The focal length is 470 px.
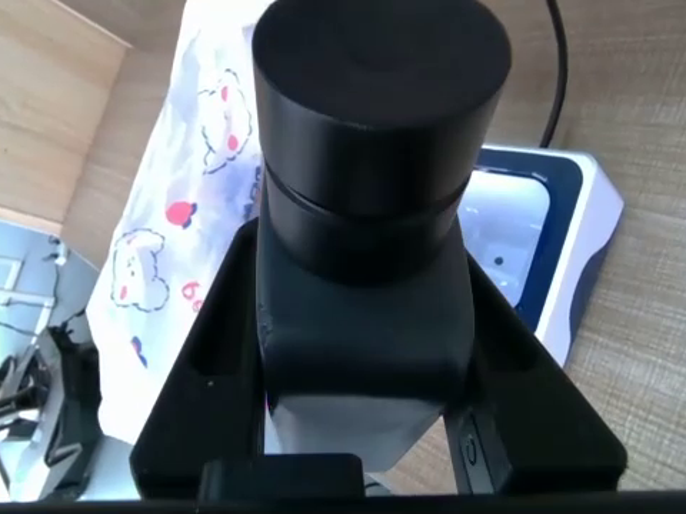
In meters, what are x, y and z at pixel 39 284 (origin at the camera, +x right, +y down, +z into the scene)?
(-1.810, 0.166, 2.610)

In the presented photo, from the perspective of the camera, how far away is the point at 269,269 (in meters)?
0.080

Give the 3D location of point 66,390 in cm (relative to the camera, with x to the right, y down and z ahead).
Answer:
(-109.1, 52.8, 173.8)

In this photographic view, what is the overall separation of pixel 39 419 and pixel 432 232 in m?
2.326

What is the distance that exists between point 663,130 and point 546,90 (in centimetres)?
6.8

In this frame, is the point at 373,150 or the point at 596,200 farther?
the point at 596,200

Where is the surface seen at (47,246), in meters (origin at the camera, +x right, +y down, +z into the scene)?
(-1.754, -0.064, 2.607)

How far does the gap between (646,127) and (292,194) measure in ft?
0.881

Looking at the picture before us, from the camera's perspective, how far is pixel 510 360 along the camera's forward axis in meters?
0.089

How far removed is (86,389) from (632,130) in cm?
204.0

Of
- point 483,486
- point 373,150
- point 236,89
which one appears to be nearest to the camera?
point 373,150

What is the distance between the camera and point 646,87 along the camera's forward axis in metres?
0.269

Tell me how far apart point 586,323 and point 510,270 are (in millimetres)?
65

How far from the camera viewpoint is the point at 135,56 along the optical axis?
69.9 centimetres

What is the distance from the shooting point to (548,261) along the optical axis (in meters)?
0.218

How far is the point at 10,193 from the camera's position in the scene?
0.655m

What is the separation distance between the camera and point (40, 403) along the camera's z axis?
6.103 feet

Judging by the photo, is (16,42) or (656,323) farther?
(16,42)

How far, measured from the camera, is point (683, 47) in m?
0.264

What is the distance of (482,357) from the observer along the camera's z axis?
0.284 feet

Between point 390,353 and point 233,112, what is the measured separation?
373 millimetres

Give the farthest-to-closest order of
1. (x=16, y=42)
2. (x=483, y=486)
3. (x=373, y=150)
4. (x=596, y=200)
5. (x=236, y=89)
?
(x=16, y=42), (x=236, y=89), (x=596, y=200), (x=483, y=486), (x=373, y=150)

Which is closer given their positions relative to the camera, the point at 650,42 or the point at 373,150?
the point at 373,150
